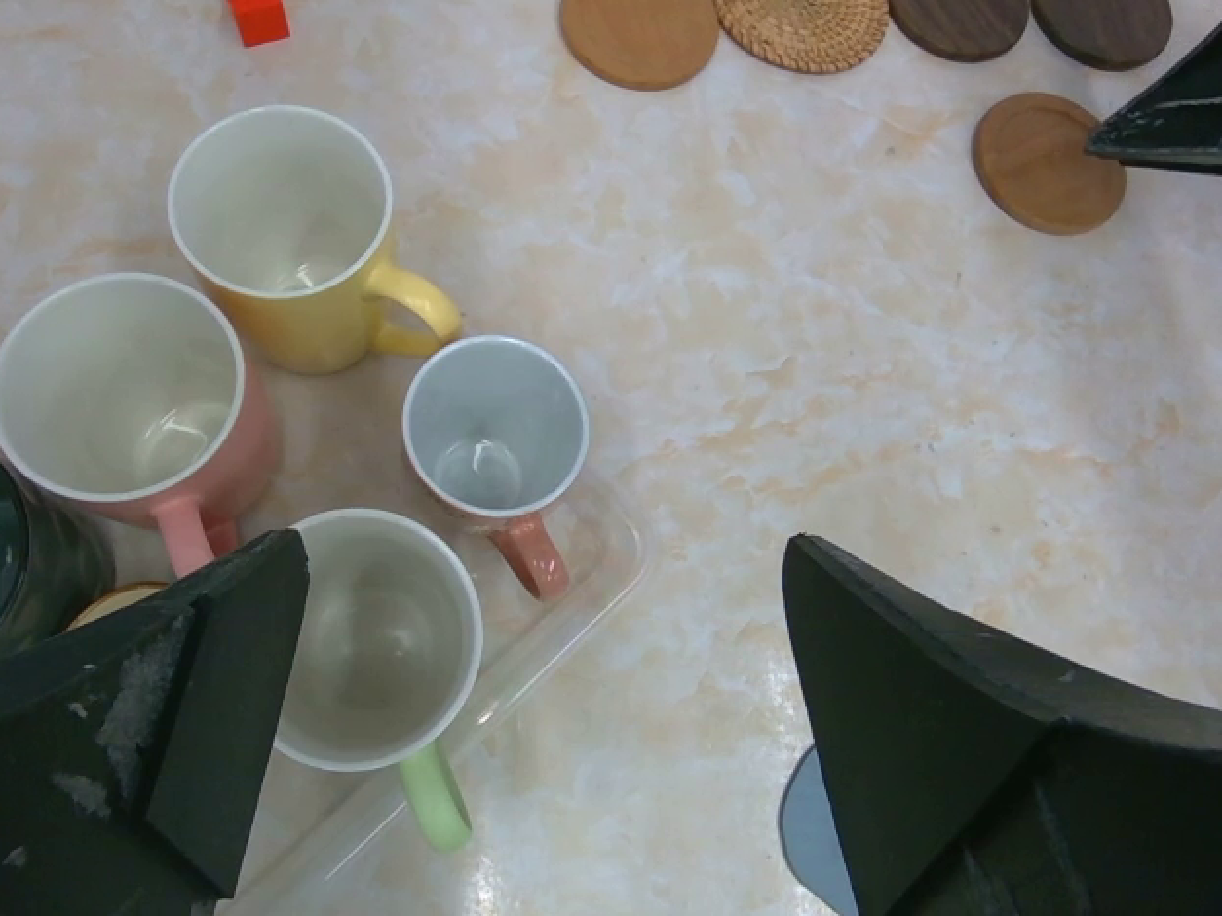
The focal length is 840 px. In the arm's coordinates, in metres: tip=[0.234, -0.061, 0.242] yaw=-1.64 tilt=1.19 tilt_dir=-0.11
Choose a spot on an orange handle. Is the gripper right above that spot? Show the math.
Orange handle: at (527, 546)
Spot straight below the gripper: (480, 659)
Gap right in the image ≈ 0.013 m
Gap up in the image ≈ 0.036 m
Image right, in the arm's axes = (cos(yaw), sin(yaw)) = (cos(-1.64), sin(-1.64)) = (-0.069, -0.998)
Image up, in the arm's axes = (-sin(yaw), cos(yaw)) = (0.998, -0.069)
Move = gap right × image right + gap up × image up = 0.013 × (-0.069, -0.998) + 0.036 × (0.998, -0.069) = (0.035, -0.015) m
New position = tip + move = (0.234, -0.061) + (0.035, -0.015) = (0.269, -0.076) m
Length of the move = √(0.035² + (-0.015)²) = 0.038 m
Lined up (within 0.02 m)? 0.038 ≥ 0.02, so no
